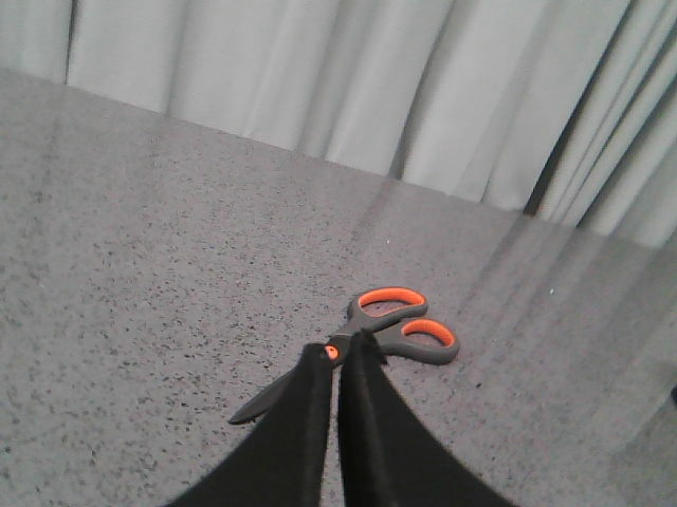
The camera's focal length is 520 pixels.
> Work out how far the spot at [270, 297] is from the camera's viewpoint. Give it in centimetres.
It's about 36.6 centimetres away.
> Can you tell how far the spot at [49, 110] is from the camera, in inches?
Its depth is about 19.8 inches.
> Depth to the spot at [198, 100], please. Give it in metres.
Somewhere near 0.611 metres.
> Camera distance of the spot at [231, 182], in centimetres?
Close to 51.1 centimetres.
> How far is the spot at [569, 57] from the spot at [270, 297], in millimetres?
Just about 568 millimetres.
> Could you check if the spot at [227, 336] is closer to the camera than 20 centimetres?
no
